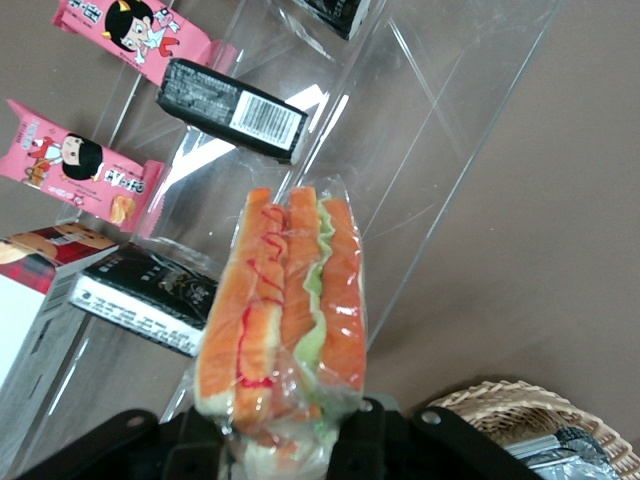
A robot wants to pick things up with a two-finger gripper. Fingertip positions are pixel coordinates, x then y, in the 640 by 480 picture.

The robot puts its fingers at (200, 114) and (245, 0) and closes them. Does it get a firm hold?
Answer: No

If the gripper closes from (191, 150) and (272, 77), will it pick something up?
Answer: Yes

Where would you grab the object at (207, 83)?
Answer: [[228, 162], [260, 76]]

